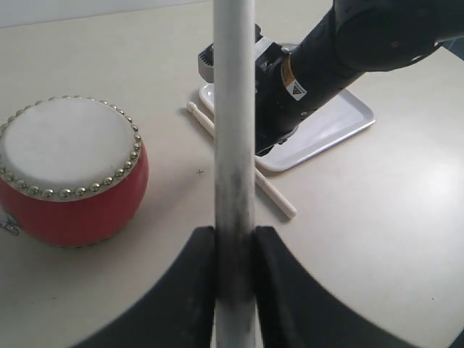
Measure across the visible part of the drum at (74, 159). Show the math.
Real size ≈ 14.4 cm
Opposite edges: (74, 97), (74, 246)
Size in pixels = 246 − 97 = 149 px
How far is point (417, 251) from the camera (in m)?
0.447
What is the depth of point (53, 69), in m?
0.533
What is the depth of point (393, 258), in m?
0.434
